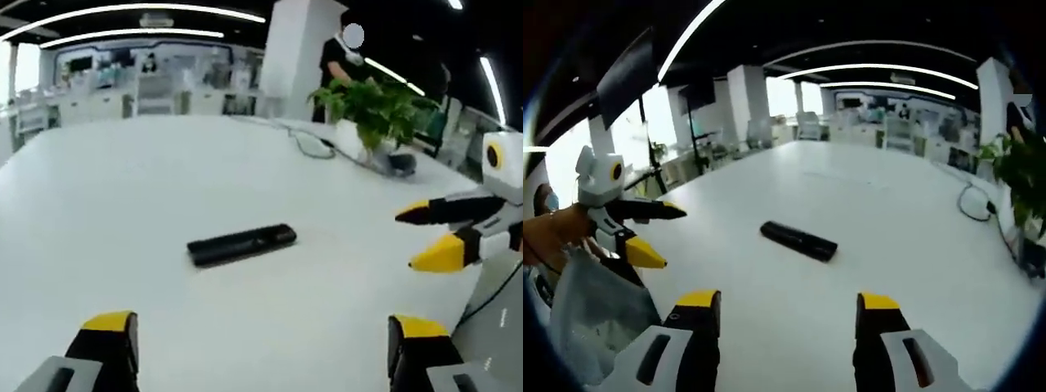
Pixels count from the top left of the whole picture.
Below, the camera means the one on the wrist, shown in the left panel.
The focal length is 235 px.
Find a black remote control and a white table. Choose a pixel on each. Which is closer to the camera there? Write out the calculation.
Black remote control: pixel (242, 244), depth ≈ 29.2 cm
White table: pixel (100, 190), depth ≈ 36.0 cm
Comparison: 29.2 < 36.0
Closer: black remote control
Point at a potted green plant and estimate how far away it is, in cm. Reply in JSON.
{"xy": [378, 108], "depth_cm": 62.1}
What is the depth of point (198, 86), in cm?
229.4
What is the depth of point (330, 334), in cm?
20.3
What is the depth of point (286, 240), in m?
0.321
